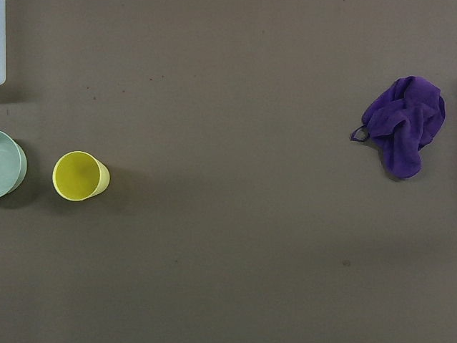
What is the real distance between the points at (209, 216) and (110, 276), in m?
0.198
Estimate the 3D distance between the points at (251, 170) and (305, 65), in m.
0.210
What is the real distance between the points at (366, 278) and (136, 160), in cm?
44.7
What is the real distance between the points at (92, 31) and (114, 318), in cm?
50.4
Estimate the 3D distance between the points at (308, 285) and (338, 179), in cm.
18.9
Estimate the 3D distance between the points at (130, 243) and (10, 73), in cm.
36.4
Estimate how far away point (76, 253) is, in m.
0.838
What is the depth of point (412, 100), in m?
0.822
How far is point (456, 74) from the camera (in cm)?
86.7
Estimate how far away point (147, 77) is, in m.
0.864
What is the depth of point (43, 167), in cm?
83.9
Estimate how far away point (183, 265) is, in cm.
83.8
